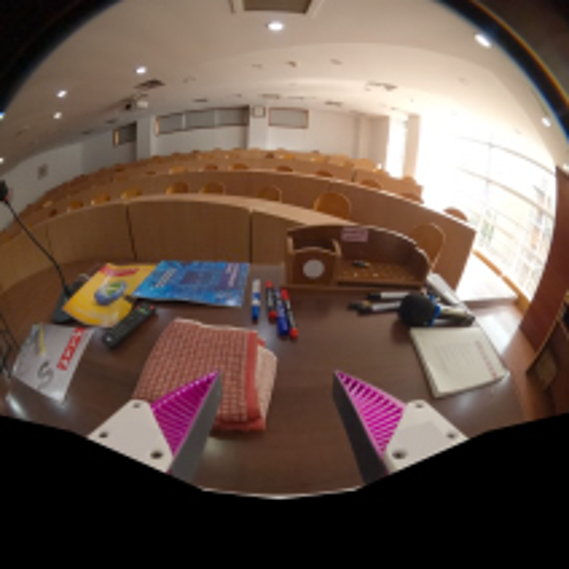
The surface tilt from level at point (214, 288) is 2 degrees.
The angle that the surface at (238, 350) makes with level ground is 5 degrees.
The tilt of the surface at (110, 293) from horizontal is 4 degrees.
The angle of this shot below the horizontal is 33 degrees.
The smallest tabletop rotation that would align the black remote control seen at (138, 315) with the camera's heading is 18 degrees.
